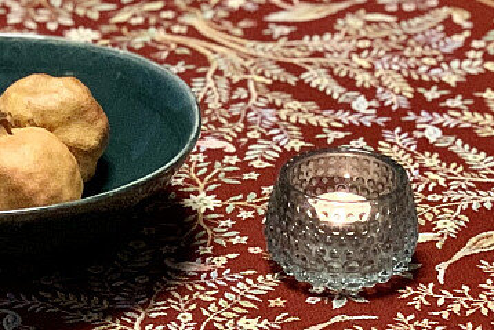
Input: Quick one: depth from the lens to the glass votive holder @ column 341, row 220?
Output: That's 122.4 cm.
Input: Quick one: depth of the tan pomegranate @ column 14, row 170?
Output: That's 114.8 cm.
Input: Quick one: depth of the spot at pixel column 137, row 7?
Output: That's 155.6 cm.
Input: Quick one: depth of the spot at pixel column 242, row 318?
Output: That's 118.8 cm.
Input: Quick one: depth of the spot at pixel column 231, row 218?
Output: That's 128.1 cm.
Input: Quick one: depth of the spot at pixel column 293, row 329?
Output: That's 117.8 cm.
